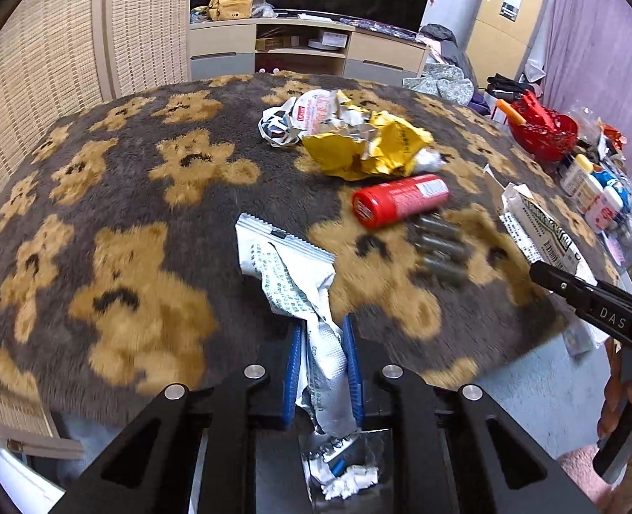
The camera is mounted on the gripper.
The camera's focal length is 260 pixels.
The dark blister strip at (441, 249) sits 20.2 centimeters from the camera.
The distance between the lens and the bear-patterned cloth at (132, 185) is 20.3 centimeters.
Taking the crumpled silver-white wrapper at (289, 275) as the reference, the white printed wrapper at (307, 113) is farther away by 12.6 centimeters.
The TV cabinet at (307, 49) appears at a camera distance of 115.4 centimeters.
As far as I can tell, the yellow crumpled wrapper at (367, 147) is 20.2 centimeters from the camera.
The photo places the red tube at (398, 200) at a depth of 19.3 centimeters.
